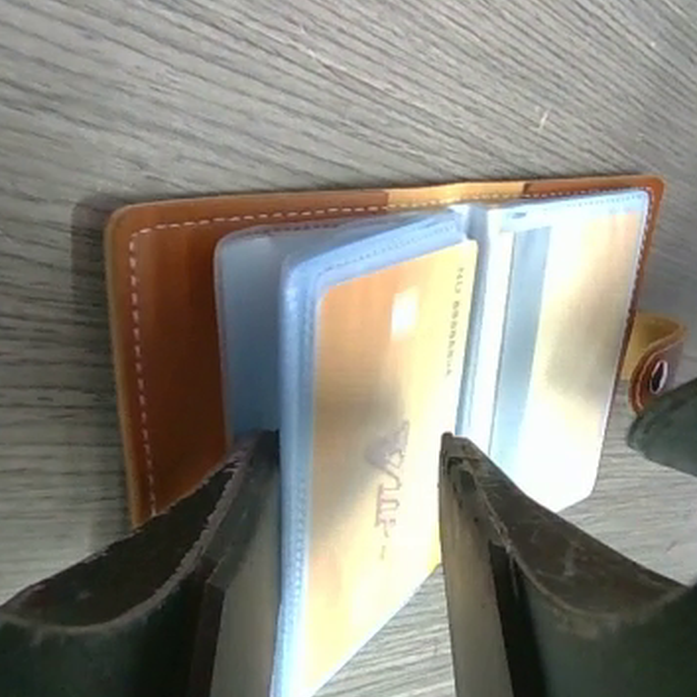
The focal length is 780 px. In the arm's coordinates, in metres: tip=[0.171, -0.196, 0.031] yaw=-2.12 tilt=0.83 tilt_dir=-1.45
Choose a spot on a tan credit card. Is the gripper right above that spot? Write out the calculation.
Tan credit card: at (390, 337)
Spot straight below the gripper: (360, 455)
Offset right in the image ~ 0.006 m
Offset up in the image ~ 0.023 m
Image right, in the arm's axes = (cos(yaw), sin(yaw)) = (cos(-2.12), sin(-2.12)) = (-0.522, -0.853)
Image up, in the arm's axes = (-sin(yaw), cos(yaw)) = (0.853, -0.522)
Move = offset right * image right + offset up * image up = 0.006 * (-0.522, -0.853) + 0.023 * (0.853, -0.522) = (0.016, -0.017) m
Goal = tip + move = (0.171, -0.196) + (0.016, -0.017) = (0.187, -0.213) m
Distance to move = sqrt(0.016**2 + (-0.017)**2) = 0.023 m
Lined up (within 0.02 m)? 0.023 >= 0.02, so no
